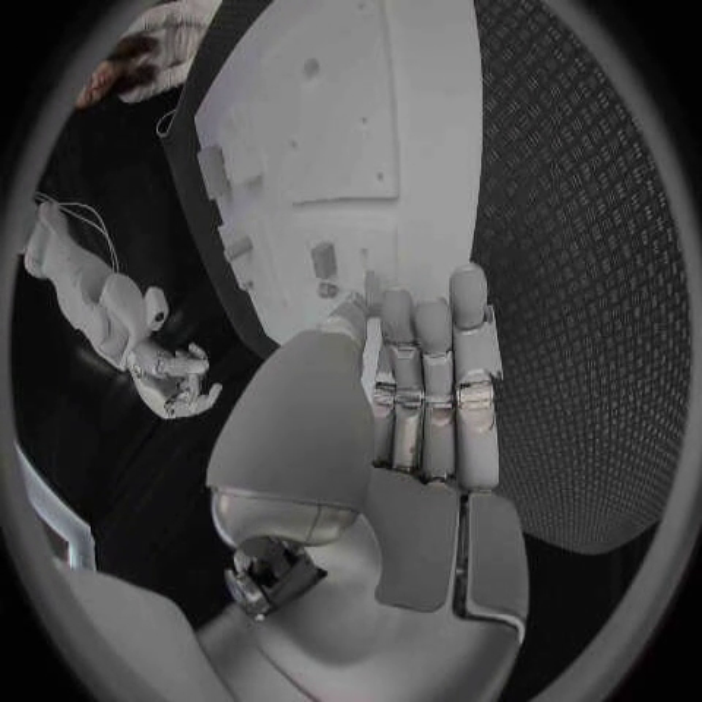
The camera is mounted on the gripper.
Input: From the camera's viewpoint, is point (373, 340) closer in than point (316, 171)? (yes/no)
Output: no
Input: Checking: how far is point (242, 212) from my camera right now?
Output: about 221 millimeters
Input: Please verify whether the lens is less than 500 millimeters from point (282, 227). (yes/no)
Output: yes
